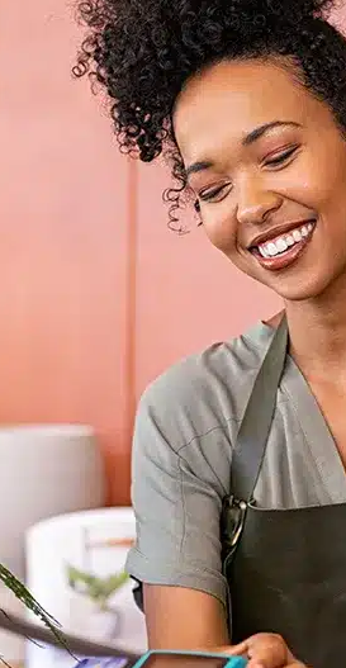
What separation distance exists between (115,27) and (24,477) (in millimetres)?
1600

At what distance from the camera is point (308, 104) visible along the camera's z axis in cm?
178

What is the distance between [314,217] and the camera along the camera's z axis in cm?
176

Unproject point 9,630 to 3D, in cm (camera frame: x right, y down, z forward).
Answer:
(-34, 61, 326)

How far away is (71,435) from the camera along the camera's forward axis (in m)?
3.42

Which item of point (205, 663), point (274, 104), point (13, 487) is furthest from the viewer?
point (13, 487)

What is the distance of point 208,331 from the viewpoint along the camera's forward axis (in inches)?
143

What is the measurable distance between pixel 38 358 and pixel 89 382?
14 cm

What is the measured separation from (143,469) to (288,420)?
182mm

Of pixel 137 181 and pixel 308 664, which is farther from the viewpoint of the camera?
pixel 137 181

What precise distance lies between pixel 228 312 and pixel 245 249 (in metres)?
1.83

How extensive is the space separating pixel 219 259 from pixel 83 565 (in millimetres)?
804

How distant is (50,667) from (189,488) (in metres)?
1.38

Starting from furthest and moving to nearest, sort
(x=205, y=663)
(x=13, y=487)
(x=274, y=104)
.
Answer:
(x=13, y=487)
(x=274, y=104)
(x=205, y=663)

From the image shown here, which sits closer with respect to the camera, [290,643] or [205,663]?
[205,663]

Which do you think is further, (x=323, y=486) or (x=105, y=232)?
(x=105, y=232)

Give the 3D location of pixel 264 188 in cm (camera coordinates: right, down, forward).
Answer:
(10, -16, 175)

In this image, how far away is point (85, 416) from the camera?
3697mm

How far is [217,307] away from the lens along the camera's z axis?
362 cm

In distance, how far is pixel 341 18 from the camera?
11.4 feet

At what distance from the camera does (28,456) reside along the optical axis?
334 cm

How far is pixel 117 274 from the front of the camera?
12.0ft

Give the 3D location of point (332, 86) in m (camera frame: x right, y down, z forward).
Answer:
(0.18, -0.28, 1.80)
